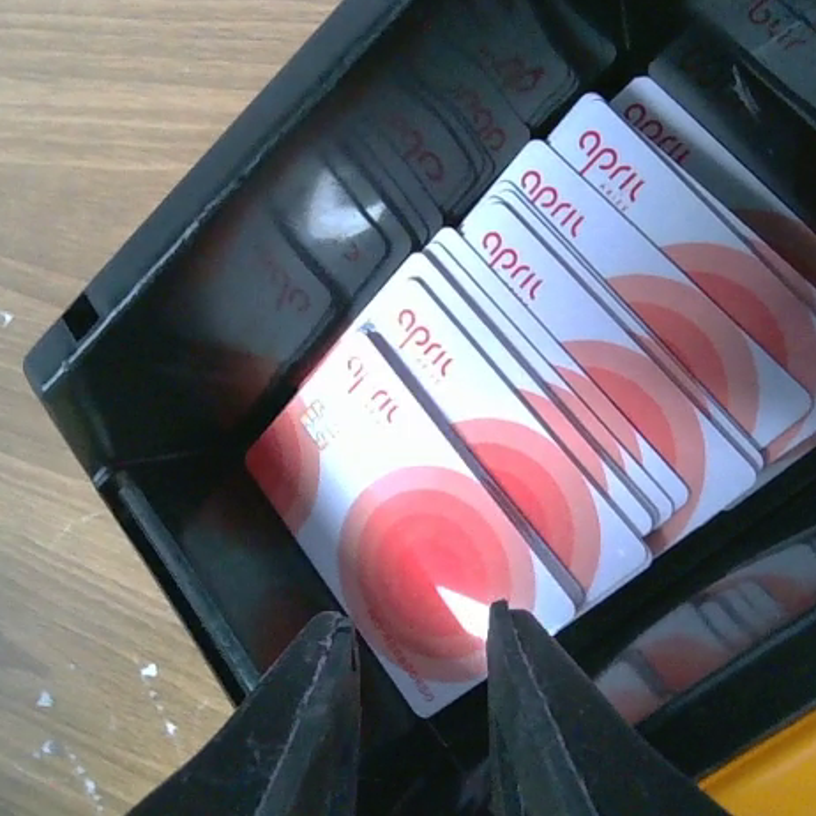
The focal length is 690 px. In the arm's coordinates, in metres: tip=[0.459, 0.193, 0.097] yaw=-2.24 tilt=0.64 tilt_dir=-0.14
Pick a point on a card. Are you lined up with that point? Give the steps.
Card: pixel (407, 537)
Spot straight below the gripper: (525, 579)
Gap right in the picture ≈ -0.030 m
Gap up in the picture ≈ 0.008 m
Picture right, in the arm's axes = (cos(yaw), sin(yaw)) = (cos(-2.24), sin(-2.24)) = (-0.620, -0.784)
Picture up, in the arm's axes = (-sin(yaw), cos(yaw)) = (0.784, -0.620)
Move = gap right * picture right + gap up * picture up = -0.030 * (-0.620, -0.784) + 0.008 * (0.784, -0.620) = (0.025, 0.019) m
Goal = tip + move = (0.459, 0.193) + (0.025, 0.019) = (0.484, 0.212) m
Distance to move = sqrt(0.025^2 + 0.019^2) = 0.031 m
Lined up (within 0.02 m)? 0.031 >= 0.02, so no
